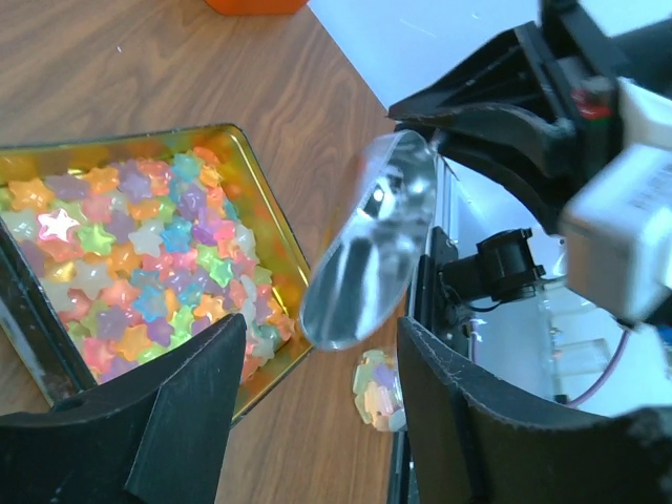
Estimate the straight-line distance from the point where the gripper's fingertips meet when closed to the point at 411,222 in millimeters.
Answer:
89

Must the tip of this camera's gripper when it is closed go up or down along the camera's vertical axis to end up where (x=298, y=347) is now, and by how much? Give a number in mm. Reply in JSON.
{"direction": "down", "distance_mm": 48}

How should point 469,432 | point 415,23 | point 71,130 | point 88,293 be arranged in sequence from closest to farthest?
point 469,432 → point 88,293 → point 71,130 → point 415,23

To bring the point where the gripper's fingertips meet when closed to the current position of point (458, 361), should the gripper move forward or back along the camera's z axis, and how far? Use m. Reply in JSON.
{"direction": "back", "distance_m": 0.050}

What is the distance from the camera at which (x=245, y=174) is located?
1.012 ft

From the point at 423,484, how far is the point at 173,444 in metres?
0.06

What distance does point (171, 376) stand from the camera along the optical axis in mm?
87

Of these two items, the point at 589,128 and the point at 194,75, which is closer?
the point at 589,128

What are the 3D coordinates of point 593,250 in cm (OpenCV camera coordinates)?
(7.8, -0.2, 12.5)

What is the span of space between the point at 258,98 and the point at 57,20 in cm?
17.7

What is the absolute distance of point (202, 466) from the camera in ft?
0.33

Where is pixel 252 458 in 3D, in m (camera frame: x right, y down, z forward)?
(-0.063, 0.142, 0.284)

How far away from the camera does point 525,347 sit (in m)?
0.82

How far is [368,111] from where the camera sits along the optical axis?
0.61m

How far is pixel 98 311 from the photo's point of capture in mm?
224

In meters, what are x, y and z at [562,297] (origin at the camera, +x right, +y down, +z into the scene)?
(0.538, 0.104, 0.997)

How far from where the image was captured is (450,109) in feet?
0.69

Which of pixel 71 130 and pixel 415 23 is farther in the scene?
pixel 415 23

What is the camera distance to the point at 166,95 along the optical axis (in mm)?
323

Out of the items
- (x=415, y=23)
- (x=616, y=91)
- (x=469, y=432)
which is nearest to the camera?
(x=469, y=432)

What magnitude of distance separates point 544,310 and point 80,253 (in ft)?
3.41

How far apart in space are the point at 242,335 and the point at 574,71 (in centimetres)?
16.9

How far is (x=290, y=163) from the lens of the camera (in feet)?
1.38

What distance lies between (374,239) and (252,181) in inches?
5.53

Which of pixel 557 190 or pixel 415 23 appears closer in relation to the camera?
pixel 557 190

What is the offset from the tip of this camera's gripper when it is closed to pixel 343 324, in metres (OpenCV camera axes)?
(0.009, 0.008, 0.041)

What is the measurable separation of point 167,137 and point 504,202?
72.9cm
